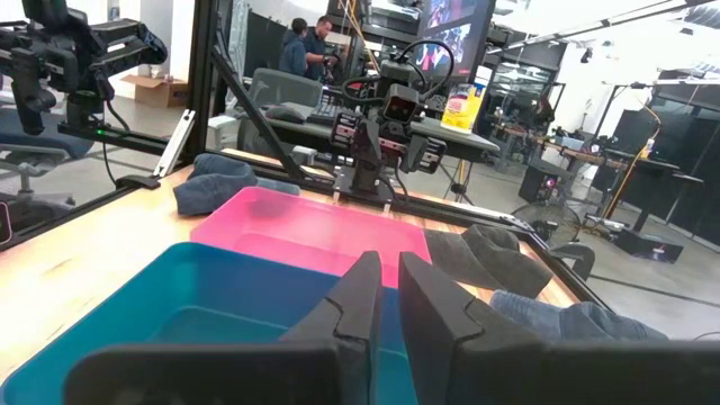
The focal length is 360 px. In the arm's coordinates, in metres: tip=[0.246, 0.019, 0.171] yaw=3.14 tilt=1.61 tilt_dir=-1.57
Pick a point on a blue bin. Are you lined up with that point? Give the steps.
Blue bin: pixel (170, 327)
Going straight down, the gripper lands: below the picture
Error right in the picture ≈ -0.140 m
Error up in the picture ≈ 0.182 m
Picture right, in the arm's axes = (cos(yaw), sin(yaw)) = (cos(3.14), sin(3.14)) = (-1.000, 0.002)
Picture up, in the arm's axes = (-sin(yaw), cos(yaw)) = (-0.002, -1.000)
Move = error right × picture right + error up × picture up = -0.140 × (-1.000, 0.002) + 0.182 × (-0.002, -1.000) = (0.140, -0.182) m
Target = tip + move = (0.246, 0.019) + (0.140, -0.182) = (0.386, -0.163) m
Length of the move = √(0.140² + (-0.182)²) = 0.230 m
Lined up (within 0.02 m)? 0.230 ≥ 0.02, so no
